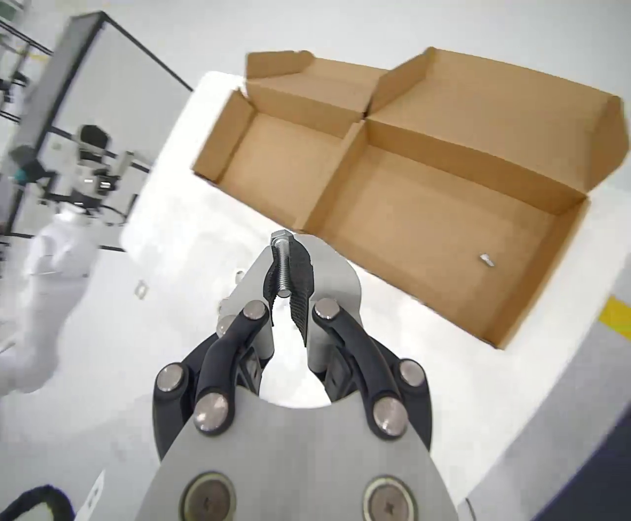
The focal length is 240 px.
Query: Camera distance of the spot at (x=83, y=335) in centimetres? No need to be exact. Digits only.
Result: 179
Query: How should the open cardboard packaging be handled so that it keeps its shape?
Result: Lift it gently by its sturdy side walls rather than pulling on the thin flaps.
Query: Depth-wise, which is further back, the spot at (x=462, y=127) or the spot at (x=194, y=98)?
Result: spot at (x=194, y=98)
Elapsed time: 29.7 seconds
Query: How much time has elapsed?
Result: 29.7 seconds
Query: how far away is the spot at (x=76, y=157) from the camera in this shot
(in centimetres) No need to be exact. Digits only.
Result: 41
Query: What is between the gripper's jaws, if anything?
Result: A metal bolt
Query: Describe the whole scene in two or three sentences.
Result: A two-fingered robot gripper holds a metal bolt above a white table. Two open cardboard boxes sit side by side on the table, and the right one has a small, light-coloured object inside. Other robotic equipment and a dark frame stand in the background on a pale floor.
